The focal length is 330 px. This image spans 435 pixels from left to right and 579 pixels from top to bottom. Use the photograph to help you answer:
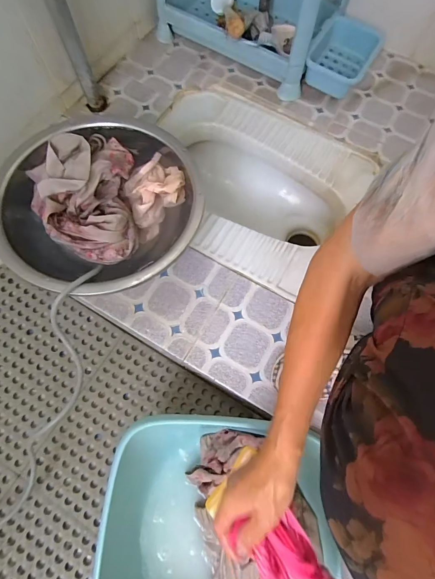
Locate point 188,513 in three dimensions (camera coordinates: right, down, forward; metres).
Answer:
(-0.046, 0.362, 0.529)

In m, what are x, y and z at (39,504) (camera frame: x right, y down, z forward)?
(-0.294, 0.358, 0.553)

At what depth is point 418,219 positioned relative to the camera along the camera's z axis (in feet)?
0.760

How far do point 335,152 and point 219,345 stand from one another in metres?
0.479

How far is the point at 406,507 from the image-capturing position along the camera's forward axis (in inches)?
4.61

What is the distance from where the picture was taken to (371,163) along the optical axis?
68.4 centimetres

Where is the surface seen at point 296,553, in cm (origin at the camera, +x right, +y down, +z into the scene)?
(8.5, 28.0, 34.4)

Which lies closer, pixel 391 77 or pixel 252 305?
pixel 252 305

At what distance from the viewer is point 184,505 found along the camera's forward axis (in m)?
0.532

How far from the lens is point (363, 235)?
0.920ft

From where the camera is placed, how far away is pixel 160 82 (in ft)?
2.495

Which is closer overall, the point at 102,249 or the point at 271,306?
the point at 102,249

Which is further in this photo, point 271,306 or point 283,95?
point 283,95

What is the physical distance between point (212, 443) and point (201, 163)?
0.583 meters

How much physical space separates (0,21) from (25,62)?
0.223 ft

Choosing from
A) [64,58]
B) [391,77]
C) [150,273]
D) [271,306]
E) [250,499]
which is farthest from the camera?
[391,77]

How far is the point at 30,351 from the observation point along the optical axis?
637 mm

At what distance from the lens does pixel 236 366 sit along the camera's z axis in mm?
527

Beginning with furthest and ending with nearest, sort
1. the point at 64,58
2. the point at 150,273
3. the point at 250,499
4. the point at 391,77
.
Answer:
the point at 391,77
the point at 64,58
the point at 150,273
the point at 250,499

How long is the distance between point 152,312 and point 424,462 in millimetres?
480

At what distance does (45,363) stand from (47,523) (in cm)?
26.2

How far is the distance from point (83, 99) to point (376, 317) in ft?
2.540

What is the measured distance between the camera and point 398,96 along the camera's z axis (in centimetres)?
73.1
